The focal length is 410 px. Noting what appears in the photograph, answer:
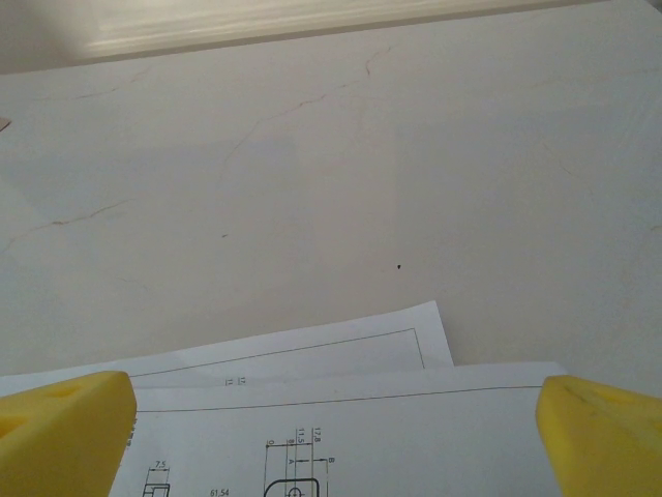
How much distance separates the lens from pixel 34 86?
0.40 m

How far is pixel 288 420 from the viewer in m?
0.17

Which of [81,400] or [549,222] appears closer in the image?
[81,400]

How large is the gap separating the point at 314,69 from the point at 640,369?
30.6cm

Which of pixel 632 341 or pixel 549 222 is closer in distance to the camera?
pixel 632 341

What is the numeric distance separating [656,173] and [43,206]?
0.38m

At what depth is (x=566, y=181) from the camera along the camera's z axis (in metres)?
0.23

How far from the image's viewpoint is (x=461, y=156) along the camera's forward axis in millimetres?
254

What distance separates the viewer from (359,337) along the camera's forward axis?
0.606 ft

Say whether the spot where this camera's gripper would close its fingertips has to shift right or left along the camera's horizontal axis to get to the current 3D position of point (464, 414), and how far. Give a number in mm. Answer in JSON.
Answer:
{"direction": "right", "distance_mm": 52}

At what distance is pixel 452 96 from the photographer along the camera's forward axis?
296mm

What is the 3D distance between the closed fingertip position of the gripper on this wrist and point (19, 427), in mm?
60

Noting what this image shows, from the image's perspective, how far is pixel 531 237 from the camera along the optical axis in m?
0.21

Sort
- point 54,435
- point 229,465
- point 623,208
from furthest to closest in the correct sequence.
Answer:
point 623,208, point 229,465, point 54,435

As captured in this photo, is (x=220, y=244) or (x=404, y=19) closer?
(x=220, y=244)

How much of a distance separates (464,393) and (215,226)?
162 mm

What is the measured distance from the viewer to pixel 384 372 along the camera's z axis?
17.3cm

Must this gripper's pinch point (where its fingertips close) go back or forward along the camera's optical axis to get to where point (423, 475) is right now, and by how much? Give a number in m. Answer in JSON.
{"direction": "forward", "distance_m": 0.053}

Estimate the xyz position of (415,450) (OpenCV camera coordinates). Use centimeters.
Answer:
(3.3, 7.6, 15.2)

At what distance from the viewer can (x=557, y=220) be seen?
0.21 meters

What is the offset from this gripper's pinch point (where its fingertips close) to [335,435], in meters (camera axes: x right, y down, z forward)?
(0.001, 0.040, 0.065)

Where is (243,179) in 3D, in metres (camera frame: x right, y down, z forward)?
(-0.056, -0.045, 0.265)

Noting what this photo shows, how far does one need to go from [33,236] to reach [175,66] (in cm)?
21.5

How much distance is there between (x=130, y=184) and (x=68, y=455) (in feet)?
0.77

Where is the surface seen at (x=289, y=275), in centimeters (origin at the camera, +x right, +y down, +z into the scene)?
(-2.1, 1.4, 21.2)

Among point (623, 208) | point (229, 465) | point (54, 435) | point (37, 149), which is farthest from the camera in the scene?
point (37, 149)

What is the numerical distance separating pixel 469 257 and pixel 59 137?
32.9 cm
